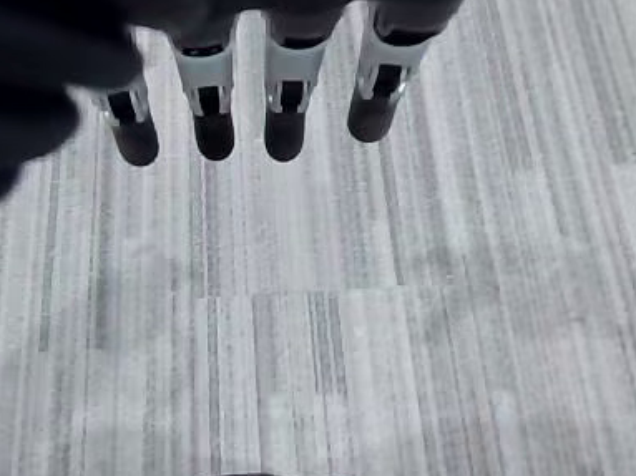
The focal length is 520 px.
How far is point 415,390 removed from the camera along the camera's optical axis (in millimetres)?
603

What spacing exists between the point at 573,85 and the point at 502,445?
0.440m

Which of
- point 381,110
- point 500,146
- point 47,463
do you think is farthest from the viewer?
point 500,146

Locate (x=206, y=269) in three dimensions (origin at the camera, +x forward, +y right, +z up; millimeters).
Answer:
(593, -127, -37)

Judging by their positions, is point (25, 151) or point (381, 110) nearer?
point (25, 151)

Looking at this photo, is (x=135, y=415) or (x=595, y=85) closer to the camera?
(x=135, y=415)

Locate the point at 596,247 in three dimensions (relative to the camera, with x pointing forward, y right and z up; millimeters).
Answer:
(671, 308, -8)

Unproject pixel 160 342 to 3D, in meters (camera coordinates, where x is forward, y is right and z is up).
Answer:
(0.558, -0.171, -0.115)

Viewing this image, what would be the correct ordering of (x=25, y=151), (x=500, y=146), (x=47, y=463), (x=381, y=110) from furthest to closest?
(x=500, y=146)
(x=47, y=463)
(x=381, y=110)
(x=25, y=151)

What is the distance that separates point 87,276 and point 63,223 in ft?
0.225

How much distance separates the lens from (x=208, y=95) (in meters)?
0.141

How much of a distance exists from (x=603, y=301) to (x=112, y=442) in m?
0.553

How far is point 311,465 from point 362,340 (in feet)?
0.459

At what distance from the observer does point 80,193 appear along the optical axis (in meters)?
0.563

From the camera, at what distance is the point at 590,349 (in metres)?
0.642

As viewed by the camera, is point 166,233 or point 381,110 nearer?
point 381,110

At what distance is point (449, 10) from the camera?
114 millimetres

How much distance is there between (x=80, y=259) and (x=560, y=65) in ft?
2.094

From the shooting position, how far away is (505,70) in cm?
71.4

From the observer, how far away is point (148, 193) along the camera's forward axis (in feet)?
1.918

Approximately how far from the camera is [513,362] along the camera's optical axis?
2.057 ft

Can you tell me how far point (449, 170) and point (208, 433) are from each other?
41.3cm

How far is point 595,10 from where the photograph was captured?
2.450 feet
